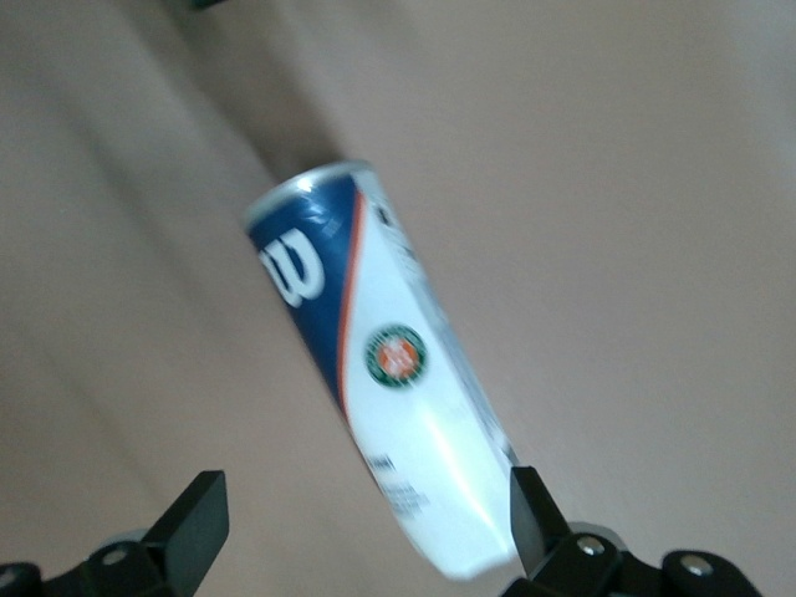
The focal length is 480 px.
What is the forward (approach-axis) distance from the jaw tips to the can seen at (373, 424)?
Options: 0.036 m | 0.098 m | 0.060 m
-> 0.060 m
